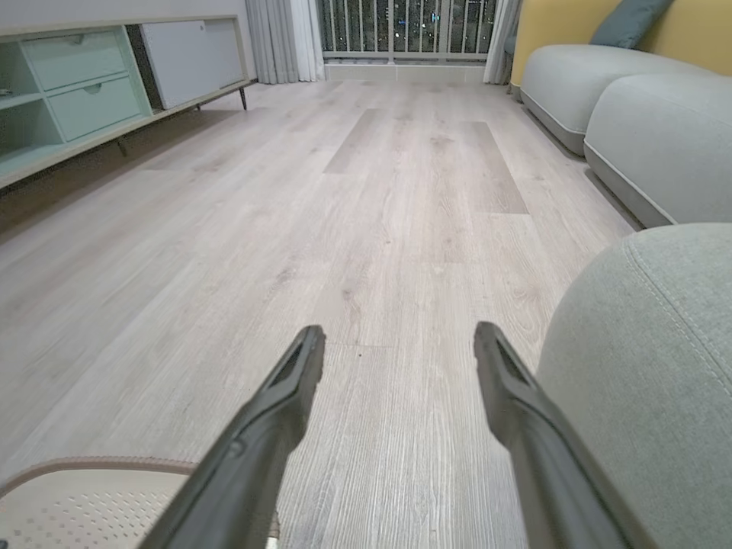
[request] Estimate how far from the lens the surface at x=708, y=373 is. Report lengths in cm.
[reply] 21.7 cm.
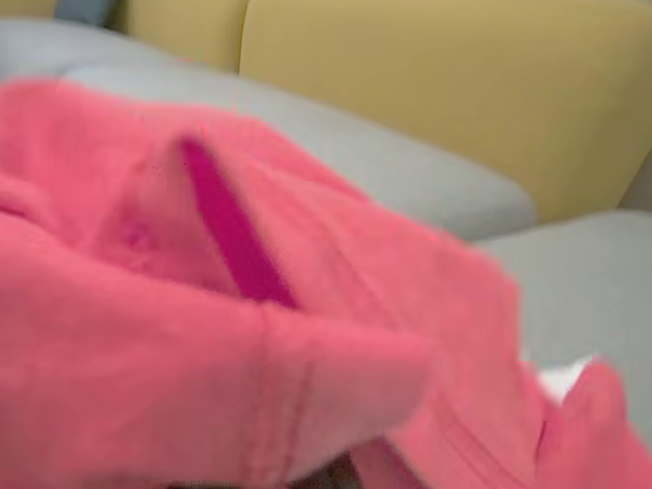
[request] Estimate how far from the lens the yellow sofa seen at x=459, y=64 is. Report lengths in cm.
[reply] 107.9 cm.
